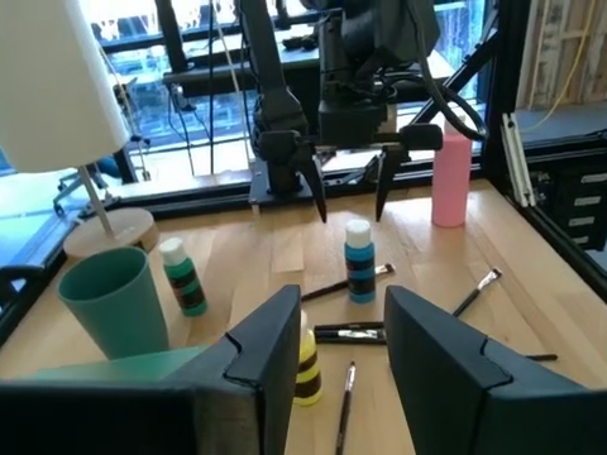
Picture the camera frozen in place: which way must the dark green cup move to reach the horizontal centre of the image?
Right
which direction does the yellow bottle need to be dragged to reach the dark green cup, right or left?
Left
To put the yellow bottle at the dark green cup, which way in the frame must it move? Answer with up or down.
Up
